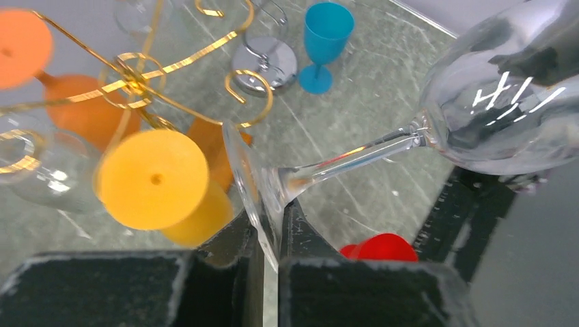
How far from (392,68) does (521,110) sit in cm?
61.7

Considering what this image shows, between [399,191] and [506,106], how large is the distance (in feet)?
1.634

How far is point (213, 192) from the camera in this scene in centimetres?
31.1

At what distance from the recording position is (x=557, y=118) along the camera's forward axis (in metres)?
0.102

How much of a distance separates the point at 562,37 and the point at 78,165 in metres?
0.325

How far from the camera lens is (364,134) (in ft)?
2.009

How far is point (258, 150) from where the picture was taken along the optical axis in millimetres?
589

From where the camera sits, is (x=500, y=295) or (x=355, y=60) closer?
(x=500, y=295)

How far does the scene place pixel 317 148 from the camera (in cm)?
59.8

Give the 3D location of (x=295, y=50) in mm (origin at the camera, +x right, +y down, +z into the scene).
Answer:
(15, -260, 666)

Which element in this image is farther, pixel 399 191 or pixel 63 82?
pixel 399 191

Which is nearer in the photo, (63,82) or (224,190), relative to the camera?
(63,82)

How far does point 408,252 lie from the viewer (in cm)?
38.7

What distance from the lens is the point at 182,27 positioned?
667mm

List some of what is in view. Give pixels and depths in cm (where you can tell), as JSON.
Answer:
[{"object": "blue glass", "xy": [326, 41]}, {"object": "bowl", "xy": [498, 116], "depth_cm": 10.8}, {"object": "stem", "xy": [355, 157]}]

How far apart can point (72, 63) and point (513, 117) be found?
685 mm

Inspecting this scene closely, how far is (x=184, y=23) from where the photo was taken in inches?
26.53

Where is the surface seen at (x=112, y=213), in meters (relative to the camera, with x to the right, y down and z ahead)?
(-0.121, 0.033, 0.200)
